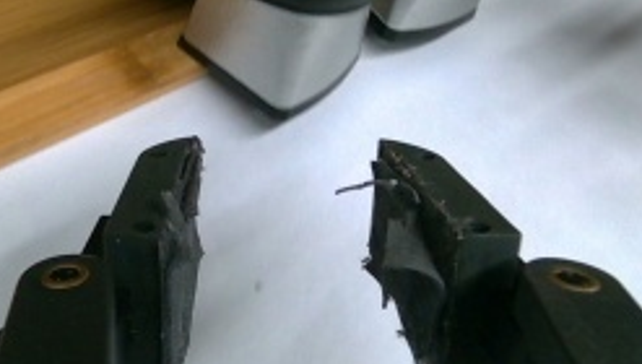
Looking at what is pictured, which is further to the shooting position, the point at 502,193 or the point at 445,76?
the point at 445,76

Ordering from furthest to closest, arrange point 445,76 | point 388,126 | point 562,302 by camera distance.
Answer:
point 445,76, point 388,126, point 562,302

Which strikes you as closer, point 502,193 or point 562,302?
point 562,302

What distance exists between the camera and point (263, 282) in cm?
17.1

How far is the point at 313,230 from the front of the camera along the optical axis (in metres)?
0.185

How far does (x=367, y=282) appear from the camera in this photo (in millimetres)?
182

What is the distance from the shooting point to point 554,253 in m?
0.210

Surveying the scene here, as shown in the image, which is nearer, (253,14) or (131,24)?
(253,14)

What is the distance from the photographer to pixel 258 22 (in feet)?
0.536

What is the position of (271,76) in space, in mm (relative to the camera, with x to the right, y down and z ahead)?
(-16, -33, 175)

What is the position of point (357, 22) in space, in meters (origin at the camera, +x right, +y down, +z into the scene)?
(0.011, -0.049, 0.174)

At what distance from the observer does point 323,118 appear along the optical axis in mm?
210

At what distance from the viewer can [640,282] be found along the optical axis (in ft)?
0.710

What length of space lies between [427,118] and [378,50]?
36 millimetres

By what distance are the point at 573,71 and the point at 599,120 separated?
2.7cm

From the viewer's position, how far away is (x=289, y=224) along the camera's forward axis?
0.601 feet

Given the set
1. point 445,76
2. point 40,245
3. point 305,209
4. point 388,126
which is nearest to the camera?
point 40,245

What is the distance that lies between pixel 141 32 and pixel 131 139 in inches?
1.74

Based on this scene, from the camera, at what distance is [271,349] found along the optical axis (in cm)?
16.2

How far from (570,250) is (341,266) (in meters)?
0.087

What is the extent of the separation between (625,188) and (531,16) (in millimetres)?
92

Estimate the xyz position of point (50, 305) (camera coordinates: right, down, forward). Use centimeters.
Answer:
(-3.0, 1.4, 6.0)

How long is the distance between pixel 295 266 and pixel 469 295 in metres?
0.109
